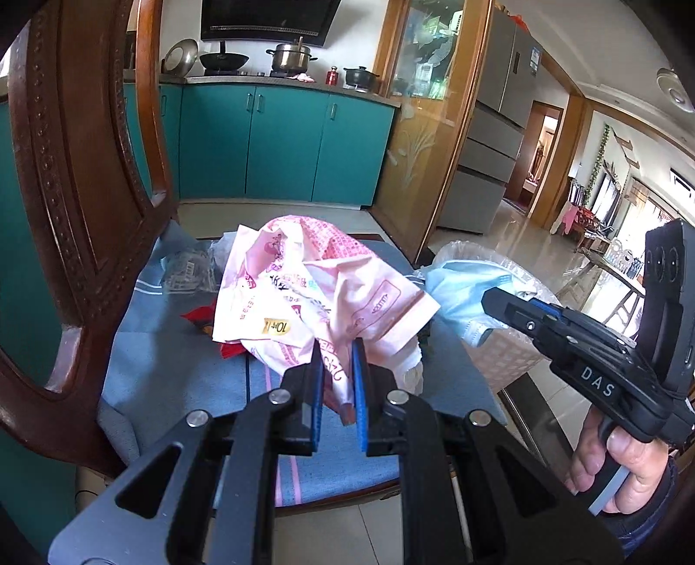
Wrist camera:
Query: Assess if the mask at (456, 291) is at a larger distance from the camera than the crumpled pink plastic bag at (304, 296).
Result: yes
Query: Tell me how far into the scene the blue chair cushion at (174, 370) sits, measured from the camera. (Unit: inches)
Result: The camera is 8.7 inches from the blue chair cushion at (174, 370).
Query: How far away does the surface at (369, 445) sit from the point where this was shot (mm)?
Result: Maybe 62 millimeters.
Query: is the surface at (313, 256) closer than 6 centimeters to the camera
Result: no
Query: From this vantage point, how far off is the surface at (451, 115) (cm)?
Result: It's roughly 96.8 centimeters from the lens.
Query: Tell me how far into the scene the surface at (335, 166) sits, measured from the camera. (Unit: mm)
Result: The camera is 1531 millimeters from the surface at (335, 166).
